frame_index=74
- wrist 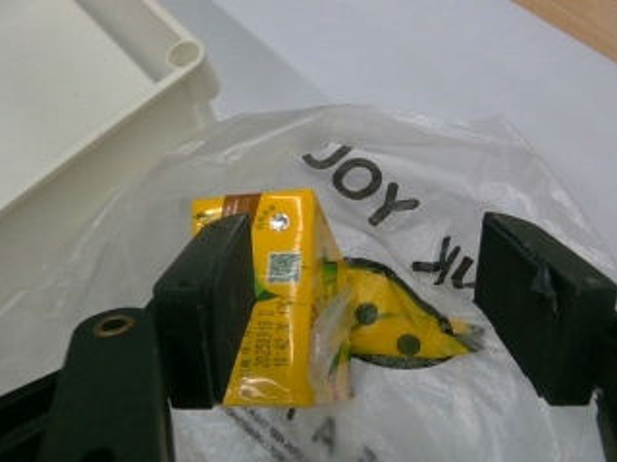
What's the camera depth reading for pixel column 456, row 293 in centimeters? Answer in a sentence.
The estimated depth of pixel column 456, row 293 from the camera is 21.3 centimeters.
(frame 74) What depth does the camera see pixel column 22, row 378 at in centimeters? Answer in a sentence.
Pixel column 22, row 378 sits 19.7 centimeters from the camera.
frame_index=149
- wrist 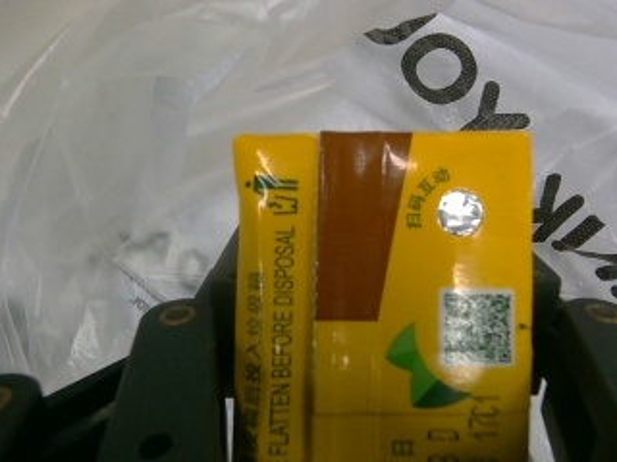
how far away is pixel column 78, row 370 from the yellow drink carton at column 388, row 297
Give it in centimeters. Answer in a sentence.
The real-world distance between the yellow drink carton at column 388, row 297 and pixel column 78, row 370 is approximately 14.2 centimeters.
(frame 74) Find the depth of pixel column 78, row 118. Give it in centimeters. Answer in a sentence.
Pixel column 78, row 118 is at a depth of 30.3 centimeters.
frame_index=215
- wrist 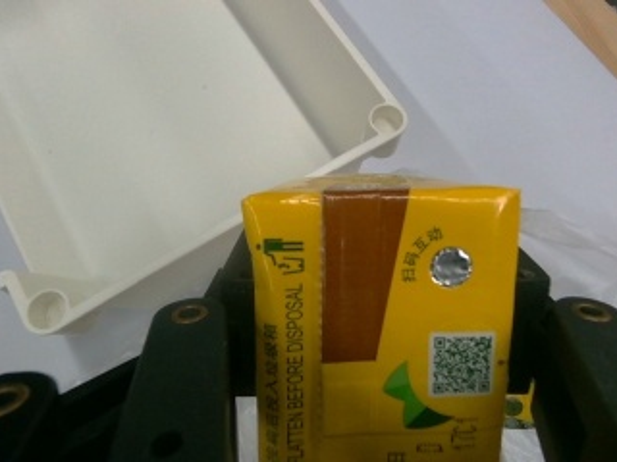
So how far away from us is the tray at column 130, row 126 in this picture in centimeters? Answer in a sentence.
Measured from the camera, the tray at column 130, row 126 is 29.3 centimeters away.
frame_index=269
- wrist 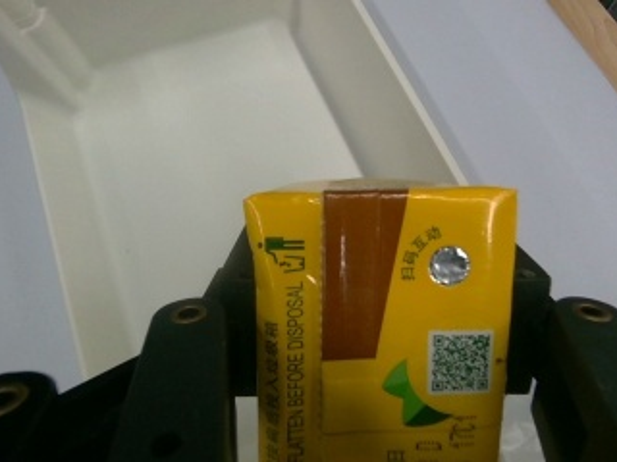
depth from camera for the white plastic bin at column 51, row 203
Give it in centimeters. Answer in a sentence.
The camera sees the white plastic bin at column 51, row 203 at a depth of 24.9 centimeters.
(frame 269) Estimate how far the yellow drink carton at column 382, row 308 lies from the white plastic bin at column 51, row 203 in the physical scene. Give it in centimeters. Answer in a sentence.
The yellow drink carton at column 382, row 308 lies at a distance from the white plastic bin at column 51, row 203 of about 24.0 centimeters.
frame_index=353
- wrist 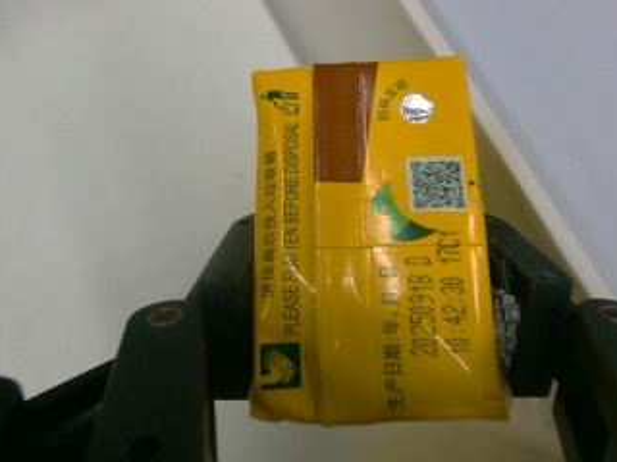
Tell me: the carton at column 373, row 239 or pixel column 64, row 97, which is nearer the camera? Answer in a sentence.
Of the carton at column 373, row 239 and pixel column 64, row 97, nearest the camera position is the carton at column 373, row 239.
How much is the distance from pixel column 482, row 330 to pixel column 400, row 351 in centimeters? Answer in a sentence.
The distance from pixel column 482, row 330 to pixel column 400, row 351 is 2.0 centimeters.
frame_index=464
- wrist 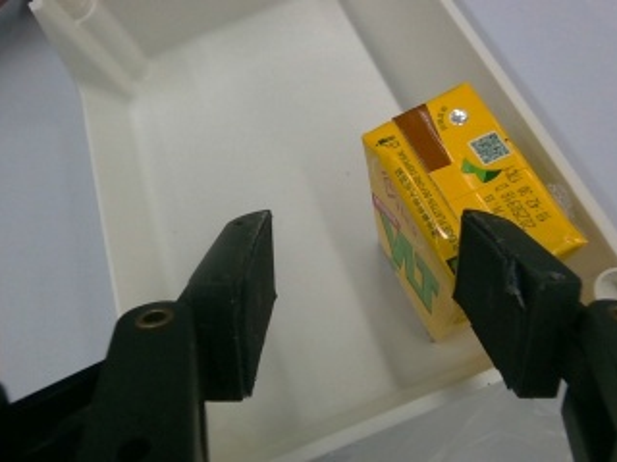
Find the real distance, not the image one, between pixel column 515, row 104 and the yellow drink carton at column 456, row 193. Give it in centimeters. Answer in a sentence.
The straight-line distance between pixel column 515, row 104 and the yellow drink carton at column 456, row 193 is 6.5 centimeters.
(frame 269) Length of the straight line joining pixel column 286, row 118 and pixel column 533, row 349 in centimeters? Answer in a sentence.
The distance of pixel column 286, row 118 from pixel column 533, row 349 is about 25.2 centimeters.
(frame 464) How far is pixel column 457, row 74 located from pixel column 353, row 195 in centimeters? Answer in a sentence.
Pixel column 457, row 74 and pixel column 353, row 195 sit about 8.6 centimeters from each other.
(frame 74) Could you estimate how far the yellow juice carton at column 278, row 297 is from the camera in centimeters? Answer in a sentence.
The camera is separated from the yellow juice carton at column 278, row 297 by 12.2 centimeters.
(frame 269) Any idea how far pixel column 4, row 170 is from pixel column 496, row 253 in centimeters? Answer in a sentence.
Pixel column 4, row 170 and pixel column 496, row 253 sit about 32.4 centimeters from each other.
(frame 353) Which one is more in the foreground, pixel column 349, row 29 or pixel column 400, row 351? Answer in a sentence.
Comparing pixel column 349, row 29 with pixel column 400, row 351, the nearer to the camera is pixel column 400, row 351.
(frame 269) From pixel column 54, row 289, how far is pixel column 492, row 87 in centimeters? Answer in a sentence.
The actual distance between pixel column 54, row 289 and pixel column 492, row 87 is close to 33.1 centimeters.
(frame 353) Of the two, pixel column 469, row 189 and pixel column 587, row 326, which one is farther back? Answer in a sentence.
Checking pixel column 469, row 189 against pixel column 587, row 326, the farther from the camera turns out to be pixel column 469, row 189.
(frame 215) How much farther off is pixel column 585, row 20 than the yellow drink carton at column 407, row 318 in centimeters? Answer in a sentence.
Along the optical axis, pixel column 585, row 20 is offset behind the yellow drink carton at column 407, row 318 by 26.1 centimeters.
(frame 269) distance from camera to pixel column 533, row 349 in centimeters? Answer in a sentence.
The camera is separated from pixel column 533, row 349 by 7.6 centimeters.
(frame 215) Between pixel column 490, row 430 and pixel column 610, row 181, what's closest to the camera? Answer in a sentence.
Between pixel column 490, row 430 and pixel column 610, row 181, the lens is nearest to pixel column 490, row 430.
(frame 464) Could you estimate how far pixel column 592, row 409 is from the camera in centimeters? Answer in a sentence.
Pixel column 592, row 409 appears at a camera distance of 5.9 centimeters.
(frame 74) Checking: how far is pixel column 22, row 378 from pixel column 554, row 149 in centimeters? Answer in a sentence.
The real-world distance between pixel column 22, row 378 and pixel column 554, row 149 is approximately 29.8 centimeters.
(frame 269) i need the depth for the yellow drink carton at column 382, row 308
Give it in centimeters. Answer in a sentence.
The range from the camera to the yellow drink carton at column 382, row 308 is 7.1 centimeters.
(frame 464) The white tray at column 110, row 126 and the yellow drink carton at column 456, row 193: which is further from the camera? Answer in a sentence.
Of the white tray at column 110, row 126 and the yellow drink carton at column 456, row 193, the one sitting further away is the white tray.
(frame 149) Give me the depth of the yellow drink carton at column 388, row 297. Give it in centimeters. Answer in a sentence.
The depth of the yellow drink carton at column 388, row 297 is 6.4 centimeters.
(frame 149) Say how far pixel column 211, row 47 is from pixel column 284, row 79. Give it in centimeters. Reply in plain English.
Straight-line distance, pixel column 211, row 47 to pixel column 284, row 79: 2.9 centimeters.
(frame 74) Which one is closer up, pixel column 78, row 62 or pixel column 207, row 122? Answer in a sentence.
From the camera's viewpoint, the closer of pixel column 78, row 62 and pixel column 207, row 122 is pixel column 207, row 122.
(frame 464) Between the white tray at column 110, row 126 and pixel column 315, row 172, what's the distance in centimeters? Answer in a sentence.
The real-world distance between the white tray at column 110, row 126 and pixel column 315, row 172 is approximately 13.9 centimeters.
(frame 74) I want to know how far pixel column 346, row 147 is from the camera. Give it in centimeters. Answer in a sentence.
Seen from the camera, pixel column 346, row 147 lies at a depth of 24.9 centimeters.
